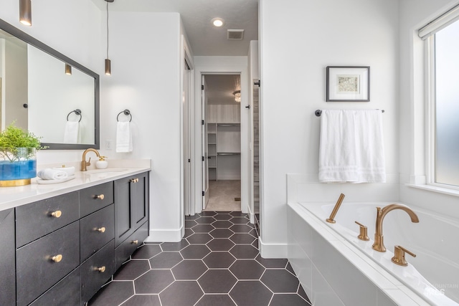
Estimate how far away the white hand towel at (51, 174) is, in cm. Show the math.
Opposite edges: (37, 173), (68, 173)
Actual size ~ 18.7 cm
Size in pixels = 68 - 37 = 31 px
Focal length ~ 200 px
Depth = focal length * actual size / size in pixels = 200 * 18.7 / 31 = 120.6 cm
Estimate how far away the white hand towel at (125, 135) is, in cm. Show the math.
Opposite edges: (124, 121), (124, 152)
Actual size ~ 32.7 cm
Size in pixels = 152 - 121 = 31 px
Depth = focal length * actual size / size in pixels = 200 * 32.7 / 31 = 211.0 cm
